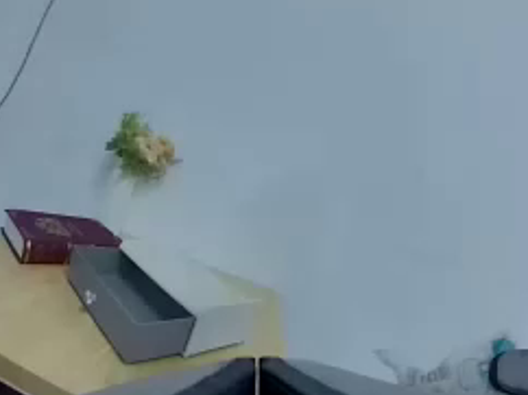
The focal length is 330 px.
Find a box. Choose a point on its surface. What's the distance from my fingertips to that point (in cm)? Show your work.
Where the fingertips would meet: pixel (276, 350), depth ≈ 11.0 cm
Box: pixel (153, 304), depth ≈ 53.4 cm
Forward = object depth - fingertip depth = 53.4 - 11.0 = 42.4 cm
Right of the fingertips ≈ -17.8 cm
Down from the fingertips ≈ 12.6 cm
Straight-line distance = sqrt(forward^2 + right^2 + down^2) = sqrt(42.4^2 + (-17.8)^2 + 12.6^2) = 47.7 cm
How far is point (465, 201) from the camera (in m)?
0.854
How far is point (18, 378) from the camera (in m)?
0.290
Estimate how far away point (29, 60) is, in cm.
86.3
